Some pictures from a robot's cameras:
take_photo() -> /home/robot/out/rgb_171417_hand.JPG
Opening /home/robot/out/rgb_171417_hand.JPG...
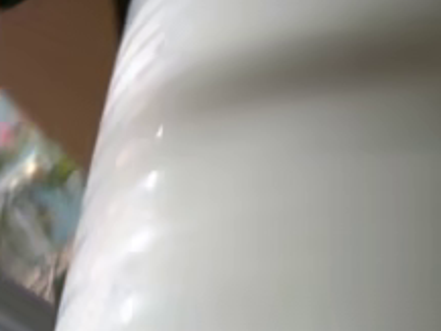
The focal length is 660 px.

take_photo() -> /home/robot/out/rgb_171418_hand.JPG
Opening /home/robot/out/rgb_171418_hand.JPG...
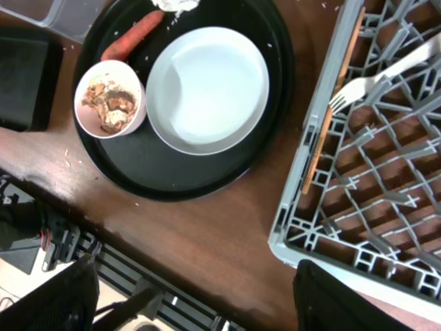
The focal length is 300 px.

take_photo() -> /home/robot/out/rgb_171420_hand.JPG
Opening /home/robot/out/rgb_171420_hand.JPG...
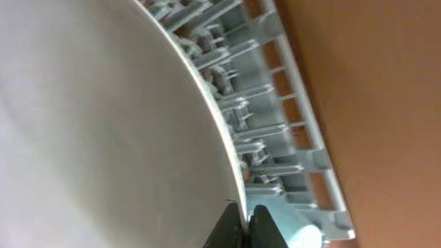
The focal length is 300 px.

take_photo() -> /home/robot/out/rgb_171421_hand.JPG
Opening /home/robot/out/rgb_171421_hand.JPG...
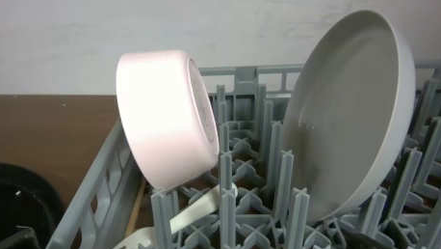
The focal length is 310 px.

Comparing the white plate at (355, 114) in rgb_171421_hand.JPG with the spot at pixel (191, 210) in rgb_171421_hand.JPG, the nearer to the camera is the white plate at (355, 114) in rgb_171421_hand.JPG.
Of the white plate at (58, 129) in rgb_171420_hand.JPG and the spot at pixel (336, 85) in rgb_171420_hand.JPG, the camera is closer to the white plate at (58, 129) in rgb_171420_hand.JPG.
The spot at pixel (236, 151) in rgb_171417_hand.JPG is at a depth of 6.7 cm.
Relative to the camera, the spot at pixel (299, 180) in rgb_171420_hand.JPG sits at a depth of 45.0 cm.
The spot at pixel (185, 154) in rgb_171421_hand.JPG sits 22.1 cm from the camera.
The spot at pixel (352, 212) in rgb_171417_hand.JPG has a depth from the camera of 6.0 cm.
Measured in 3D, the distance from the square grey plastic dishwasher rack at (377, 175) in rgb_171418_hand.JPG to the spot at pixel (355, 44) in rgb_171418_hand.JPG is 16.7 cm.
